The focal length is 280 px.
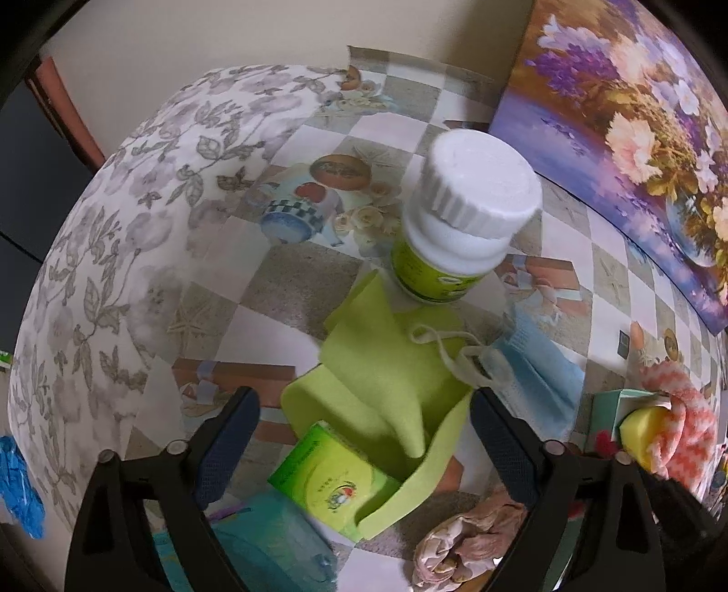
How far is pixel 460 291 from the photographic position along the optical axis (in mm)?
149

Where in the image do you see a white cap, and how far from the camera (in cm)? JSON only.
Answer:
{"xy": [460, 214], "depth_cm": 9.4}

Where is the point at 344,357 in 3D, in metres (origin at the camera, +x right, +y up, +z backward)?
(-0.009, -0.022, -0.139)

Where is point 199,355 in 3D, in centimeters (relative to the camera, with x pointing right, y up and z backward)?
(-11.1, -2.9, -16.5)

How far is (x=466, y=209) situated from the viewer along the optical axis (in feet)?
0.295

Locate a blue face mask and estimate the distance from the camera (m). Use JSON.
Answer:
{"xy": [537, 369], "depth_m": 0.145}

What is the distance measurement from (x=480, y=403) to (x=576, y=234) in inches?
8.77

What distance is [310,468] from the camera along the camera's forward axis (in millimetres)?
127

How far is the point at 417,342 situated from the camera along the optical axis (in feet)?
0.566

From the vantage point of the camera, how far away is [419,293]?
0.163 meters

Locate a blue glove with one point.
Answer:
(18, 483)

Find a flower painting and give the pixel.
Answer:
(637, 137)

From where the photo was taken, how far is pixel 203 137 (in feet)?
0.757

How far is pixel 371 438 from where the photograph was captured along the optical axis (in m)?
0.156

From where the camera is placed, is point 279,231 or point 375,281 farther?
point 279,231

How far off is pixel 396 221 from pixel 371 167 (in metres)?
0.060

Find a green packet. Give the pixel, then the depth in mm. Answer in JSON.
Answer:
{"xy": [332, 478], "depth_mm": 126}

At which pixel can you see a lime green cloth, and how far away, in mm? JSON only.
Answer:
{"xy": [387, 364], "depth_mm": 135}

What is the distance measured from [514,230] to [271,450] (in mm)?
174

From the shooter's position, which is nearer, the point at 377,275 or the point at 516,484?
the point at 516,484

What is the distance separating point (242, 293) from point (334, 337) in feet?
0.269

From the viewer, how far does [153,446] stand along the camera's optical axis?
14.3cm

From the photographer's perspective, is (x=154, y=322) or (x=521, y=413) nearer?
(x=521, y=413)
